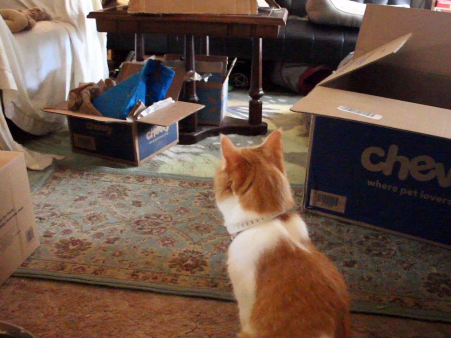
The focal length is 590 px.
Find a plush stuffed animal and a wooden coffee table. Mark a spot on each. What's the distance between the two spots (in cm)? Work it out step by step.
Plush stuffed animal: pixel (23, 18), depth ≈ 219.1 cm
Wooden coffee table: pixel (203, 29), depth ≈ 202.4 cm
Difference in the image plane ≈ 68.3 cm
Depth difference = 219.1 - 202.4 = 16.7 cm
Straight-line distance = √(difference in the image plane² + depth difference²) = √(68.3² + 16.7²) = 70.3 cm
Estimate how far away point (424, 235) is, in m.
1.666
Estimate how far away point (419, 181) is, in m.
1.612
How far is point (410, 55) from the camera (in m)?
1.822
